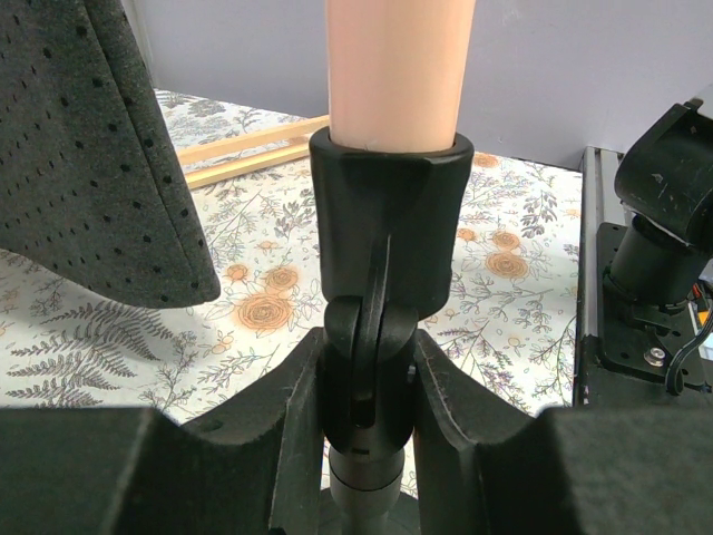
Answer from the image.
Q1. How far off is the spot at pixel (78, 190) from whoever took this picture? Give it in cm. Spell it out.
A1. Twenty-seven centimetres

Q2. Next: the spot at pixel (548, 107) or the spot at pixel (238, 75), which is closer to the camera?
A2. The spot at pixel (548, 107)

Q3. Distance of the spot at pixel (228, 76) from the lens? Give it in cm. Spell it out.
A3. Seventy-seven centimetres

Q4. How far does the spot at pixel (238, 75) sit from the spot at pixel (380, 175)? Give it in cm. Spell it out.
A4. Seventy-six centimetres

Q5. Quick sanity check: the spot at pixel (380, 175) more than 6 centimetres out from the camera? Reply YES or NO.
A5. YES

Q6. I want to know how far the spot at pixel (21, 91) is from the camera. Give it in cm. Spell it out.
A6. Twenty-five centimetres

